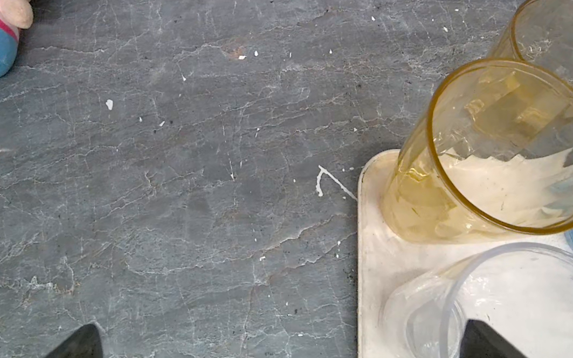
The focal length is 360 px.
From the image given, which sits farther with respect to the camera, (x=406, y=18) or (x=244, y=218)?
(x=406, y=18)

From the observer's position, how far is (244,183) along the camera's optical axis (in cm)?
31.1

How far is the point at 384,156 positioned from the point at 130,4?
291 millimetres

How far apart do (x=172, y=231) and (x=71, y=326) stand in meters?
0.095

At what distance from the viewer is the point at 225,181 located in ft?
1.022

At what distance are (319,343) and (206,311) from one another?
88 mm

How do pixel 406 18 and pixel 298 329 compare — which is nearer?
pixel 298 329

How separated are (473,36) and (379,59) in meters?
0.098

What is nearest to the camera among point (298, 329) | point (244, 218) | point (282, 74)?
point (298, 329)

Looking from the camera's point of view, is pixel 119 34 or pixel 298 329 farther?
pixel 119 34

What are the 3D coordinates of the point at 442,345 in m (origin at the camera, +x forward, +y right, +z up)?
(0.151, 0.062, -0.060)

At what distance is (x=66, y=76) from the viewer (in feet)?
1.106

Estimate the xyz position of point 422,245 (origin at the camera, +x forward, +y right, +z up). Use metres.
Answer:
(0.295, 0.108, -0.047)

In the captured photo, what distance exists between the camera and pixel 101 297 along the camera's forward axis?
0.945 ft

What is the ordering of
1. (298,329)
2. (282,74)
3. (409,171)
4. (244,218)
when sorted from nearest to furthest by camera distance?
(409,171)
(298,329)
(244,218)
(282,74)

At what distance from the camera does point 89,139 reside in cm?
32.1

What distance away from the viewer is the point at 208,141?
0.321 m

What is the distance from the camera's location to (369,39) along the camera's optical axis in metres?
0.348

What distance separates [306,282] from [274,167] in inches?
3.59

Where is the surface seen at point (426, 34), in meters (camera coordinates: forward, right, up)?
(0.350, 0.138, 0.135)

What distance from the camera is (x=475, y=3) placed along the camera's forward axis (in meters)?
0.360

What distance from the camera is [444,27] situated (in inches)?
13.89

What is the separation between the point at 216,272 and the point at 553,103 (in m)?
0.243
